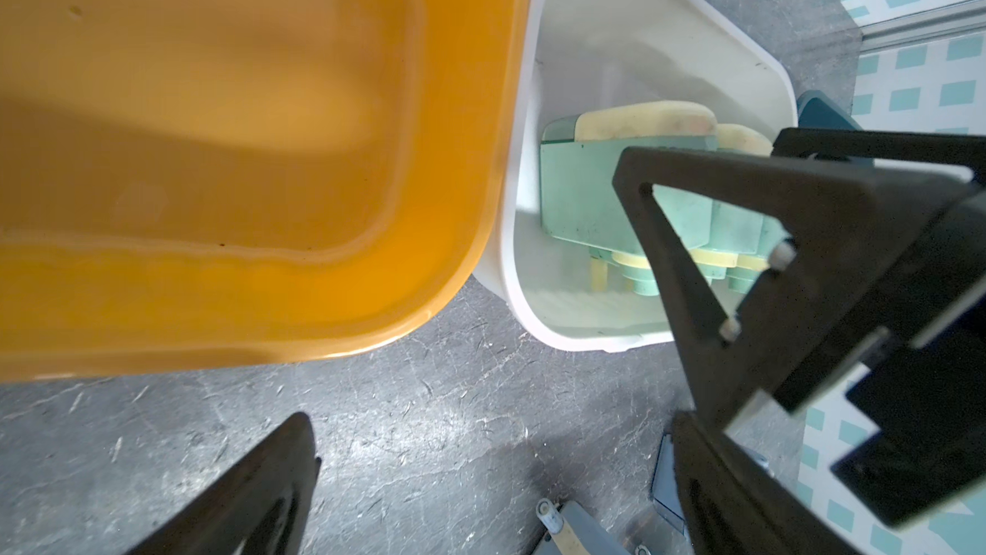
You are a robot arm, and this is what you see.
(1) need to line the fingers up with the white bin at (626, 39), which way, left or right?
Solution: Right, no doubt.
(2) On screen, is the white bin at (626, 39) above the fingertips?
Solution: Yes.
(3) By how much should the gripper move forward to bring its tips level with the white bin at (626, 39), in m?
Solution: Around 0.174m forward.
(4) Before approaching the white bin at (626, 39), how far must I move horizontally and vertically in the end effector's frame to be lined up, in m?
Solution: It's 0.079m right and 0.080m up in the gripper's frame.
